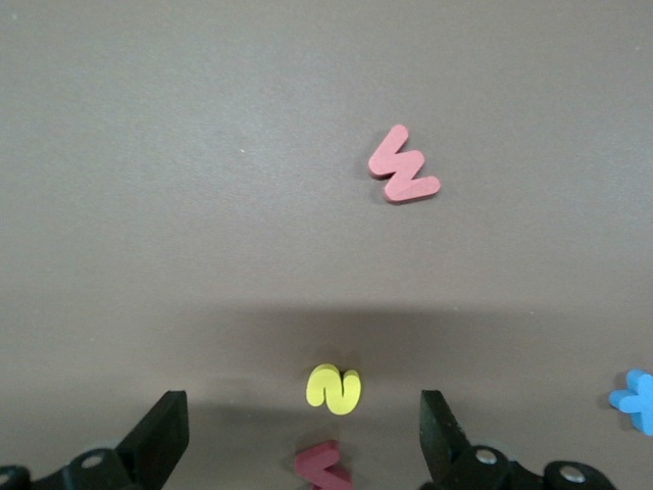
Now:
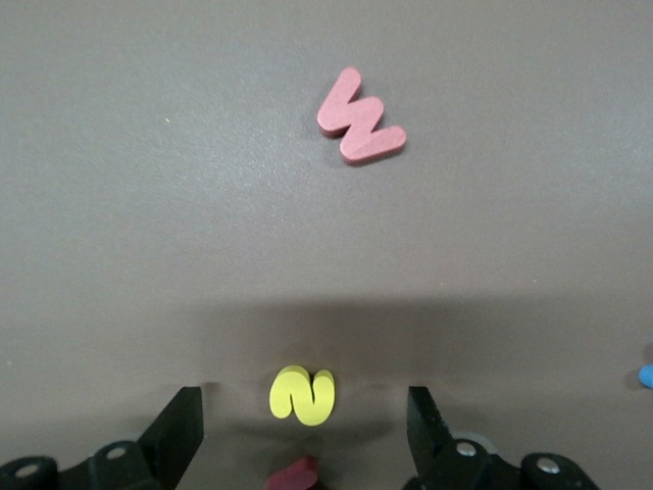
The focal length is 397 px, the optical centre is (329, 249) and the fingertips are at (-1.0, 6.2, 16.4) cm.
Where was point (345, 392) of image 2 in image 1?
[368, 389]
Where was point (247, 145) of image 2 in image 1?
[307, 177]
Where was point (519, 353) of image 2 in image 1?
[513, 369]
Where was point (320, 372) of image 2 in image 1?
[349, 371]
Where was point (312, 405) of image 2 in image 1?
[341, 398]
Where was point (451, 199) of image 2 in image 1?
[470, 239]
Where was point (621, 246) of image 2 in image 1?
[605, 290]
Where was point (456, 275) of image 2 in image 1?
[468, 301]
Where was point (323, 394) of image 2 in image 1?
[351, 390]
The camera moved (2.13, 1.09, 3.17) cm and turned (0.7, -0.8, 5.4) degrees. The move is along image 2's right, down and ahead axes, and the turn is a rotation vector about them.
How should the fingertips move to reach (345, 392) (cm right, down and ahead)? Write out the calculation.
In image 1: (368, 389)
Lens distortion: small
With the camera's turn undone = (368, 389) rotated by (-0.7, 0.8, -5.4) degrees = (387, 390)
Shift in x = 387 − 345 = 42 px
Pixels from centre = 387 − 329 = 58 px
Depth = (focal length × move right − pixels from centre × move ahead) ÷ shift = (397 × 2.13 − 58 × 3.17) ÷ 42 = (845.61 − 183.86) ÷ 42 = 661.75 ÷ 42 = 15.8 cm
Right of the camera = (x − centre x) × depth ÷ focal length = (345 − 329) × 15.8 ÷ 397 = 0.6 cm
Down from the camera = (y − centre y) × depth ÷ focal length = (392 − 249) × 15.8 ÷ 397 = 5.7 cm
Offset = (right, down, depth) − fingertips = (0.6, 5.7, 15.8) − (-1.0, 6.2, 16.4) = (1.6, -0.5, -0.6) cm
Between the fingers? yes
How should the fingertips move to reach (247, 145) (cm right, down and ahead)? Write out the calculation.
In image 1: (307, 177)
Lens distortion: small
With the camera's turn undone = (307, 177) rotated by (-0.7, 0.8, -5.4) degrees = (306, 184)
Shift in x = 306 − 247 = 59 px
Pixels from centre = 306 − 329 = -23 px
Depth = (focal length × move right − pixels from centre × move ahead) ÷ shift = (397 × 2.13 − (-23) × 3.17) ÷ 59 = (845.61 − (-72.91)) ÷ 59 = 918.52 ÷ 59 = 15.6 cm
Right of the camera = (x − centre x) × depth ÷ focal length = (247 − 329) × 15.6 ÷ 397 = -3.2 cm
Down from the camera = (y − centre y) × depth ÷ focal length = (145 − 249) × 15.6 ÷ 397 = -4.1 cm
Offset = (right, down, depth) − fingertips = (-3.2, -4.1, 15.6) − (-1.0, 6.2, 16.4) = (-2.2, -10.3, -0.8) cm
Between the fingers? no
